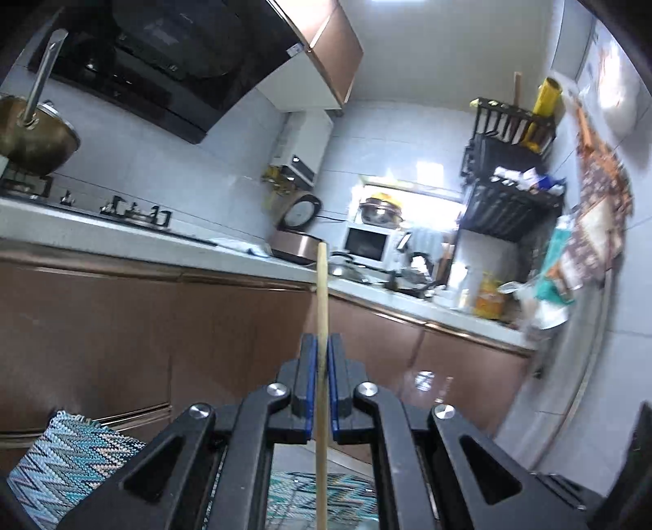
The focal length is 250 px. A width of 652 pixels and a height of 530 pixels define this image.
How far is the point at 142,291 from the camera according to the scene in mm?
361

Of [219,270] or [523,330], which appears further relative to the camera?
[523,330]

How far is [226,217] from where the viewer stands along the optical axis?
119.1cm

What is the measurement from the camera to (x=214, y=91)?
2.223ft

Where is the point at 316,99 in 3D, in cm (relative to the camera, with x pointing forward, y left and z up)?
(106.3, 3.5, 90.6)

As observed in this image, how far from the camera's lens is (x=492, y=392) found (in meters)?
0.68

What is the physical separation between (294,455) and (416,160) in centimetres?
179.3

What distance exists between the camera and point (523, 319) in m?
0.74

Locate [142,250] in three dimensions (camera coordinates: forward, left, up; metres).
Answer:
(0.338, 0.303, 0.040)

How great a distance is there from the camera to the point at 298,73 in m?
0.87

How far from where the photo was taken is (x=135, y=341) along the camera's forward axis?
359 millimetres

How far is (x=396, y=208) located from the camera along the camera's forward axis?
1469 mm

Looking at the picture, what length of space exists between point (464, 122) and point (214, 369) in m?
1.97

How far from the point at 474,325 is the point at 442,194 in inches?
37.92

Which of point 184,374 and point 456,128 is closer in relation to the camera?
point 184,374

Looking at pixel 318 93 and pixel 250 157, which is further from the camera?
pixel 250 157

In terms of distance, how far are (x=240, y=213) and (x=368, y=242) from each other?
751 millimetres

